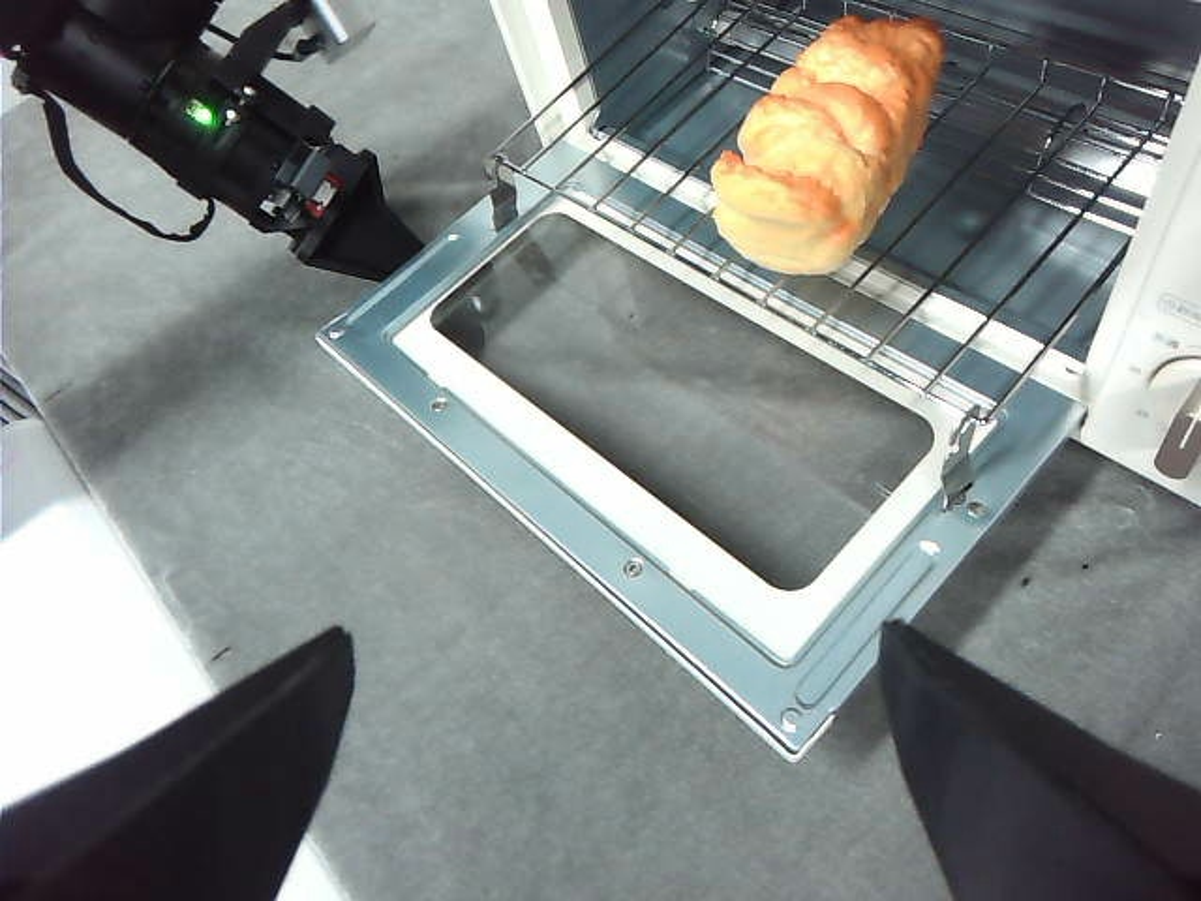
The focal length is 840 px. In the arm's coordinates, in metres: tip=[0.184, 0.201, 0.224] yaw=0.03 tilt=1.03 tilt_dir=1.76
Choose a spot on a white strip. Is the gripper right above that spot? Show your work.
White strip: pixel (76, 641)
Where the gripper would land: (769, 890)
Offset right in the image ≈ -0.305 m
Offset up in the image ≈ 0.111 m
Image right, in the arm's axes = (cos(yaw), sin(yaw)) = (cos(0.03), sin(0.03)) = (1.000, 0.030)
Image up, in the arm's axes = (-sin(yaw), cos(yaw)) = (-0.030, 1.000)
Move = offset right × image right + offset up × image up = -0.305 × (1.000, 0.030) + 0.111 × (-0.030, 1.000) = (-0.308, 0.102) m
New position = tip + move = (0.184, 0.201) + (-0.308, 0.102) = (-0.124, 0.303) m
Distance to move = √((-0.308)² + 0.102²) = 0.324 m
Lined up (within 0.02 m)? 0.324 ≥ 0.02, so no
